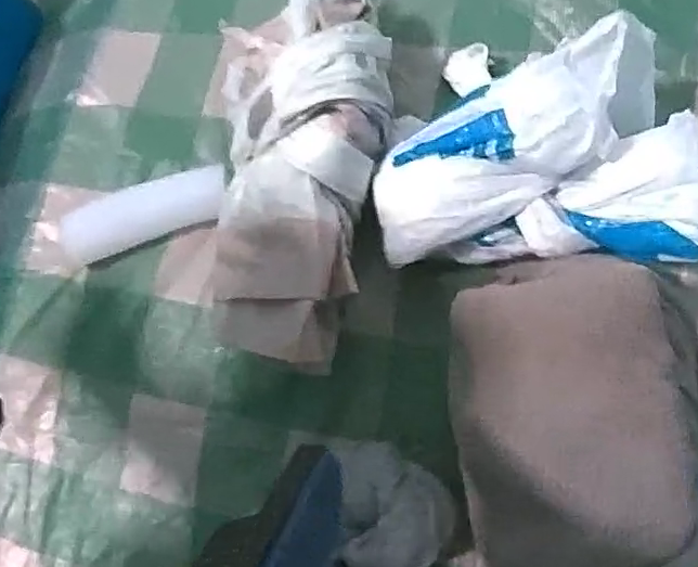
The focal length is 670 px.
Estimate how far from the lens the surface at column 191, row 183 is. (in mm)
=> 231 mm
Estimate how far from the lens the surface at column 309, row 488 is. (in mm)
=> 102 mm
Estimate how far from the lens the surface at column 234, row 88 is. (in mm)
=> 213 mm
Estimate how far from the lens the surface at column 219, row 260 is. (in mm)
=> 207 mm
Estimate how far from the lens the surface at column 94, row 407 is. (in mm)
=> 234 mm
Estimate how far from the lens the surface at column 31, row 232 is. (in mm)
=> 250 mm
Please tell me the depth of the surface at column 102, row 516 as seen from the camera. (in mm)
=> 225 mm
